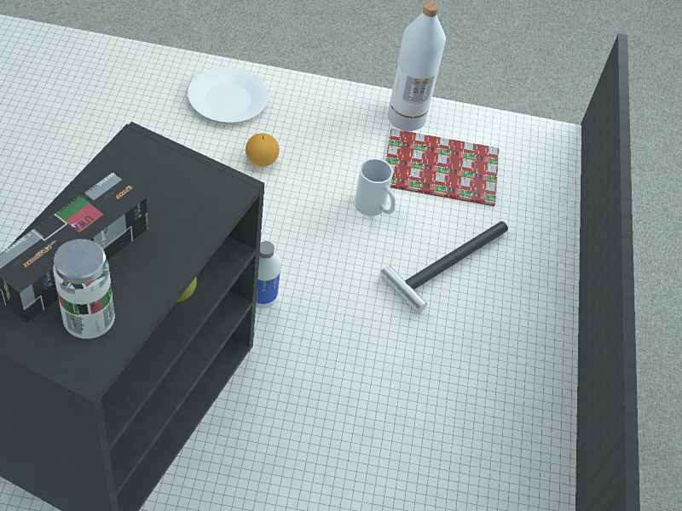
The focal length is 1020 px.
**Question:** From this vantage point, how far off is the mug at (374, 188), in m? Leave out the unit.
**Answer:** 2.02

**Question:** How much distance separates the camera from the book at (443, 167), in m? Leave out the unit.
**Answer:** 2.18

**Question:** What's the distance from my viewpoint to the hammer at (437, 266), in m? Leave out the unit.
**Answer:** 1.99

**Question:** Looking at this photo, what's the depth of the bottle at (417, 70), in m? Leave out the unit.
**Answer:** 2.11

**Question:** Is the distance from the camera to the surface at (205, 226) greater than the distance to the surface at (278, 32)? Answer yes or no.
**Answer:** No

**Question:** Tell me how far into the scene the surface at (130, 473) sits, measured from the camera. Report lengths in m. Leave out the unit.
**Answer:** 1.52

**Question:** What's the depth to the surface at (370, 162), in m? Leave out the unit.
**Answer:** 2.05

